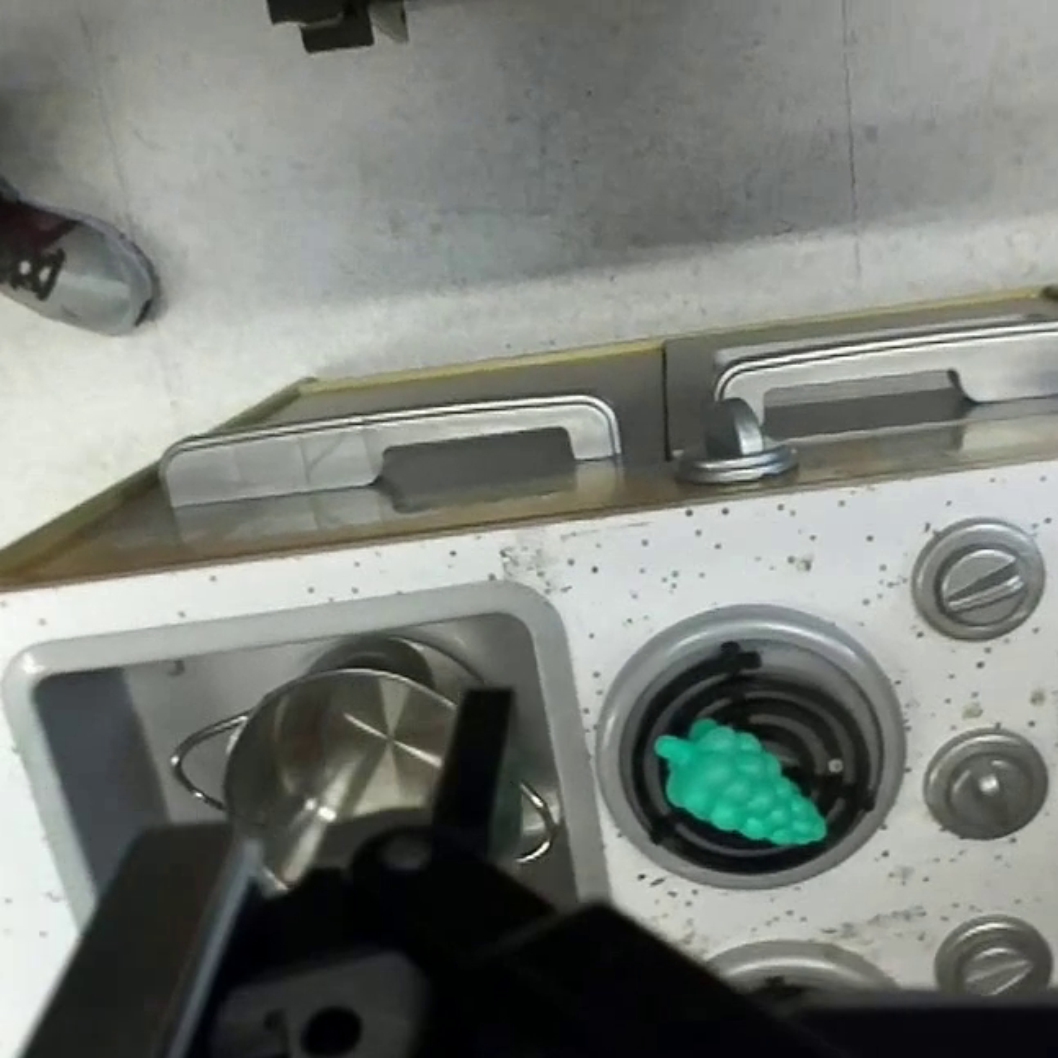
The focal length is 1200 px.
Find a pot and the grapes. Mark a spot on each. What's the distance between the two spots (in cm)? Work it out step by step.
Pot: at (329, 736), depth ≈ 55.8 cm
Grapes: at (736, 785), depth ≈ 47.4 cm
Gap in the image plane ≈ 18.3 cm
Depth gap = 55.8 - 47.4 = 8.4 cm
Total distance = √(gap in the image plane² + depth gap²) = √(18.3² + 8.4²) = 20.1 cm
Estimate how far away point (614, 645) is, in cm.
51.2
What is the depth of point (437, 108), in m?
0.968
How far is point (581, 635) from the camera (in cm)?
51.2
